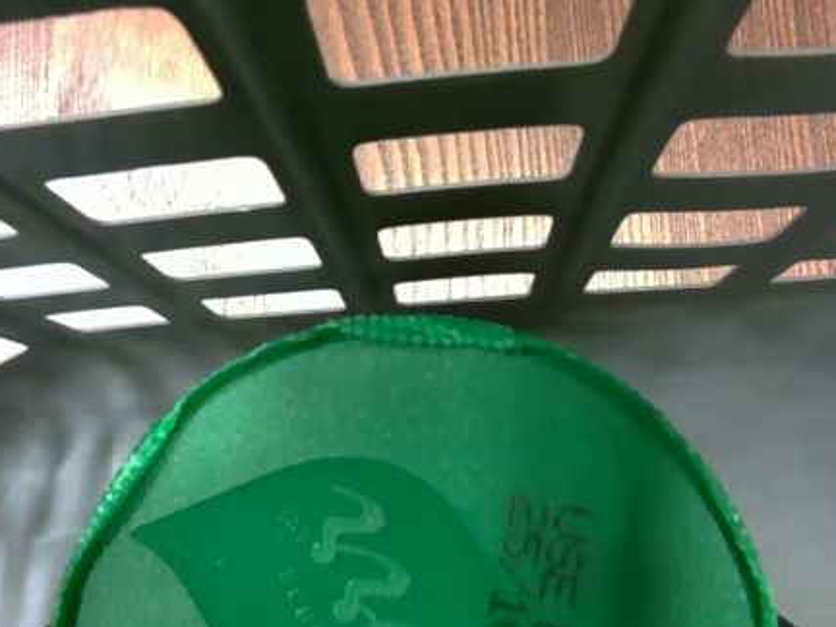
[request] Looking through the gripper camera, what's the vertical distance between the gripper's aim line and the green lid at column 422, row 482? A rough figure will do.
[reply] A correction of 37 mm up.
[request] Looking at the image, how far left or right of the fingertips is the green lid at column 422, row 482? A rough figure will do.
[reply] 1 mm right, roughly.
